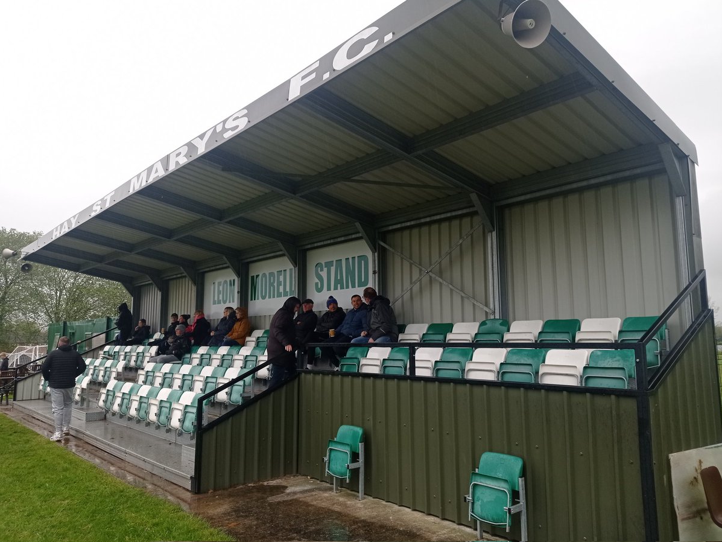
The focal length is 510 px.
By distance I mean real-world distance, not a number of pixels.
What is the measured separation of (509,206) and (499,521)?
5233 mm

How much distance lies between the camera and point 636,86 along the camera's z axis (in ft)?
18.0

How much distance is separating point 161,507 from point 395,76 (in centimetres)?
528

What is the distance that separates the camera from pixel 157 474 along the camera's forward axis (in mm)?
6834

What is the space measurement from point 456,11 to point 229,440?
5.50 metres

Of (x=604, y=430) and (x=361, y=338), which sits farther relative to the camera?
(x=361, y=338)

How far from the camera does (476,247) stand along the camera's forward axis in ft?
28.2

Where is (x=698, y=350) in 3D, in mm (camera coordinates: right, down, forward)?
(3288, 774, 4994)

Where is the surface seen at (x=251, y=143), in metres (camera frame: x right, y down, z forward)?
(-1.62, -1.88, 7.60)

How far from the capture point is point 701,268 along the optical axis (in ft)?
20.6

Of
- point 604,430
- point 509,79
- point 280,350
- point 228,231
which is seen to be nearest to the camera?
point 604,430

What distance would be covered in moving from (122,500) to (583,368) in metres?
5.04

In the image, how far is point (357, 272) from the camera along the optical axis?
10.8m

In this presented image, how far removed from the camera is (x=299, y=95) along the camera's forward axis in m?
5.82

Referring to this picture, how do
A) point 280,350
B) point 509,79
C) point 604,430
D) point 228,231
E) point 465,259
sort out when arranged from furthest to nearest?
1. point 228,231
2. point 465,259
3. point 280,350
4. point 509,79
5. point 604,430

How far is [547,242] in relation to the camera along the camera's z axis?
774 centimetres

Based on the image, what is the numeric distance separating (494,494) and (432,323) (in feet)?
15.7

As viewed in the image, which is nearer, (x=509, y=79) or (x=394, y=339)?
(x=509, y=79)

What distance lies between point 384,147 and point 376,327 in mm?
2791

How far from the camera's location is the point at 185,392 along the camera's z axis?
26.5 feet

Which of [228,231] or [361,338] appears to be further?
[228,231]

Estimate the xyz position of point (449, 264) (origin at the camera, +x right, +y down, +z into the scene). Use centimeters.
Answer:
(156, -11, 903)

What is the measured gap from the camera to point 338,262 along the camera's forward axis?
37.0ft
